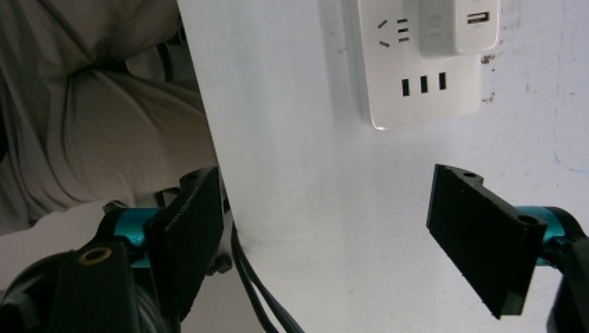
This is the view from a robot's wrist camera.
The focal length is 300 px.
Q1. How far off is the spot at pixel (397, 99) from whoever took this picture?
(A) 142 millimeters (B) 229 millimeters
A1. B

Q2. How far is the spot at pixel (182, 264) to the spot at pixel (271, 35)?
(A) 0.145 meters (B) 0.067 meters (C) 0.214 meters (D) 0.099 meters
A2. C

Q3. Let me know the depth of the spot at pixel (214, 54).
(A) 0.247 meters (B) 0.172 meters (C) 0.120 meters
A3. A

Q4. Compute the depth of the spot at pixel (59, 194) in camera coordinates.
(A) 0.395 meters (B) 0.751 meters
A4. A

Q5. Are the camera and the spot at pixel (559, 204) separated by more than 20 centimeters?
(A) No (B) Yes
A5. B

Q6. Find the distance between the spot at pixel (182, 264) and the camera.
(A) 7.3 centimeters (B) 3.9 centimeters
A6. A

